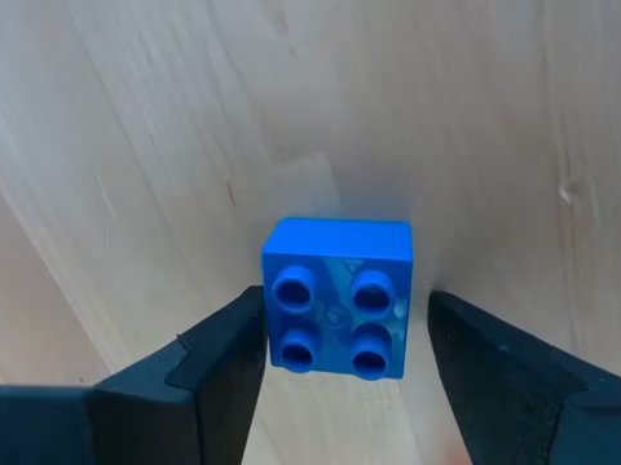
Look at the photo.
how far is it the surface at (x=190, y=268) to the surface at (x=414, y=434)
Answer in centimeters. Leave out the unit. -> 8.1
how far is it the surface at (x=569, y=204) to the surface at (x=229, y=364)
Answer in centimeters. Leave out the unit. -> 7.6
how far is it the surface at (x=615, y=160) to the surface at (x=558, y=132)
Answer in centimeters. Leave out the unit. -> 1.3
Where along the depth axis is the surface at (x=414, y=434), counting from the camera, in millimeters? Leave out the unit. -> 122
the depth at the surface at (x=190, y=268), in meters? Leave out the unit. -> 0.115
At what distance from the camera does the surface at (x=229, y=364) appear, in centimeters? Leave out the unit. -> 7.2
